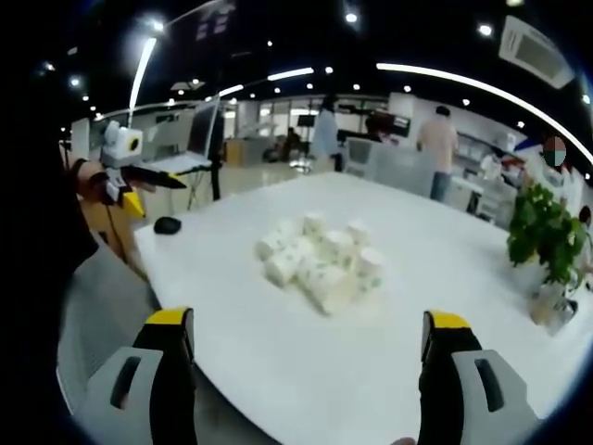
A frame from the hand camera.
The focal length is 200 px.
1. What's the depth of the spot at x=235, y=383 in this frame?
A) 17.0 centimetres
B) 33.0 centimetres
A
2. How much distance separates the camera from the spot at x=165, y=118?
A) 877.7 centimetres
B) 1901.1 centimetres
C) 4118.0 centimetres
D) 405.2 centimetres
D
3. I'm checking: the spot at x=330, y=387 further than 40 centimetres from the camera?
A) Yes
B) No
B
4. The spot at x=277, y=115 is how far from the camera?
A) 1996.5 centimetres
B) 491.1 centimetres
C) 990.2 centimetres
B
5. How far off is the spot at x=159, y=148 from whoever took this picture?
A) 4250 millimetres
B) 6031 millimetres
A
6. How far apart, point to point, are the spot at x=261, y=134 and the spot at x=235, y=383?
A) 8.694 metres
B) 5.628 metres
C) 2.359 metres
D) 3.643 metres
B
